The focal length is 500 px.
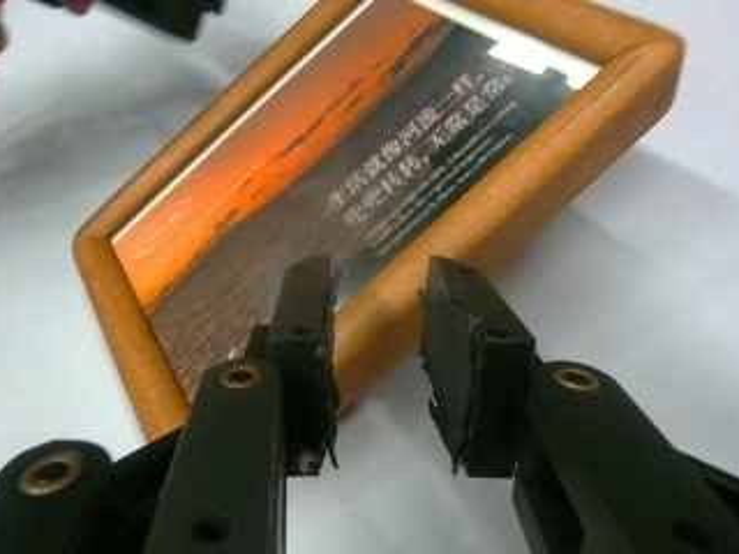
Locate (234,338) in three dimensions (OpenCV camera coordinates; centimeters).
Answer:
(-3.8, 1.7, 14.0)

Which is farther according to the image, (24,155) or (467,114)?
(24,155)

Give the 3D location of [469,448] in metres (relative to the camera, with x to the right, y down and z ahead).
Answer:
(0.015, 0.026, 0.078)

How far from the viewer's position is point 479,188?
129 millimetres

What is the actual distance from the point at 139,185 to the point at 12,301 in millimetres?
78

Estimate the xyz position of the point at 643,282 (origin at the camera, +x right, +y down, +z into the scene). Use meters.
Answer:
(0.083, 0.002, 0.159)

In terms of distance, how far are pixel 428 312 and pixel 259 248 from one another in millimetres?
72

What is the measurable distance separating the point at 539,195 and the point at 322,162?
0.215 ft

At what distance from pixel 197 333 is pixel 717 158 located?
184mm

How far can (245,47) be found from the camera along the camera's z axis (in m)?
0.281

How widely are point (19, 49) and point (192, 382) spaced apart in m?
0.344

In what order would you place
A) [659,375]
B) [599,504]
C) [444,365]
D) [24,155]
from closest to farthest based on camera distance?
[599,504], [444,365], [659,375], [24,155]

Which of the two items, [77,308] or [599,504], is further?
[77,308]

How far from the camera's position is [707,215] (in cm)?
16.9

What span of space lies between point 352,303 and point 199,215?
0.080 m

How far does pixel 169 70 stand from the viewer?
0.282 meters

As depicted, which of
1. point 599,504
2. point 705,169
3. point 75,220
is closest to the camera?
point 599,504

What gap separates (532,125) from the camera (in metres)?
0.134

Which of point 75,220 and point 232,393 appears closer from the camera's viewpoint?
point 232,393

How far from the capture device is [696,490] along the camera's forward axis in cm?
5.2

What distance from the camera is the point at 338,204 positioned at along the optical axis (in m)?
0.147

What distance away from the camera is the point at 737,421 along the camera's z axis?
13.3 cm

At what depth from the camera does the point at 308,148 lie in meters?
0.161
